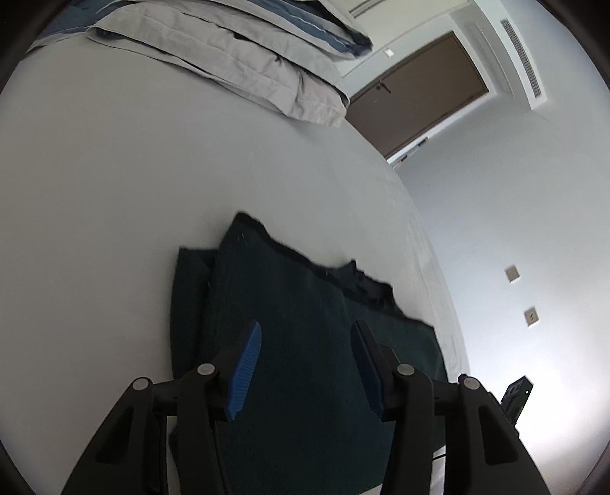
- Work out how far point (331, 288) is from point (118, 154). Report lengths in cm.
= 28.4
- How far from the camera would you say point (250, 171) is? Report lengths in cm.
= 29.7
- Point (489, 189) farther than point (118, 154) by? Report lengths in cm.
= 120.7
- Work out whether point (485, 257) or point (278, 396) is the more distant one.
= point (485, 257)
- If I'm looking through this camera, how far away is point (320, 362)? Report lengths in cm.
= 20.2
- From the camera, how far is point (331, 288)? Report lengths in cm.
= 27.4
